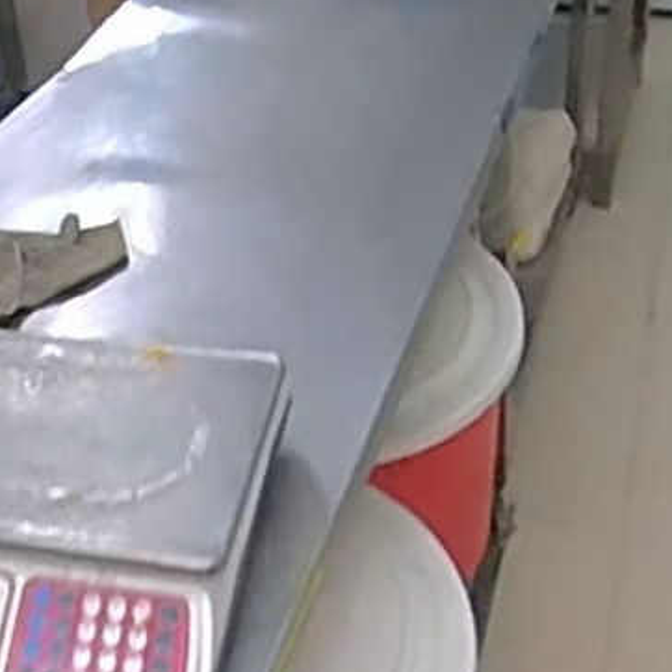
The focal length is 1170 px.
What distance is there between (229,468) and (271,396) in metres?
0.087

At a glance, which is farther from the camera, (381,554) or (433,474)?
(433,474)

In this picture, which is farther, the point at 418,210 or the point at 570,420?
the point at 570,420

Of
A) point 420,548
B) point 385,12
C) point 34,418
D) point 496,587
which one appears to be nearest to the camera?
point 34,418

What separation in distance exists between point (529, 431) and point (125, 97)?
0.932m

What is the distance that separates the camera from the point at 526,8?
2205 mm

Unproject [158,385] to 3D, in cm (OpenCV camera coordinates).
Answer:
(-14.4, 4.0, 94.6)

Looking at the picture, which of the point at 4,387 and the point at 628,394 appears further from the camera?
the point at 628,394

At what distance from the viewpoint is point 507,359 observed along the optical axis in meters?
1.680

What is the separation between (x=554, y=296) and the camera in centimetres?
240.5

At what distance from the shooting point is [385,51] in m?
2.222

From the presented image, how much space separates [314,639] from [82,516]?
0.499 m

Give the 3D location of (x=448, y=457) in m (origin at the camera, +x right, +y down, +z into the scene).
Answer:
(0.149, 0.164, 1.657)

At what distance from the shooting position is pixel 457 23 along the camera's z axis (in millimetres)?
2188

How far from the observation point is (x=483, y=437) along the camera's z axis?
1.700m

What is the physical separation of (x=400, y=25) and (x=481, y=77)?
0.188 meters

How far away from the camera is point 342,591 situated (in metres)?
1.303

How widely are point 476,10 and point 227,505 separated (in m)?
1.548

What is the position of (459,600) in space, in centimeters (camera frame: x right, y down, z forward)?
(12.4, 27.2, 127.5)

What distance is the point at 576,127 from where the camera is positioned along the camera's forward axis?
253.6cm

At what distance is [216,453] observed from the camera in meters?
0.887

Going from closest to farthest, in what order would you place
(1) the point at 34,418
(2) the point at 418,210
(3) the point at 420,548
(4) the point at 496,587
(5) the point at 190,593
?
(5) the point at 190,593, (1) the point at 34,418, (3) the point at 420,548, (2) the point at 418,210, (4) the point at 496,587

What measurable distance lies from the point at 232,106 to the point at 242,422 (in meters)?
0.831
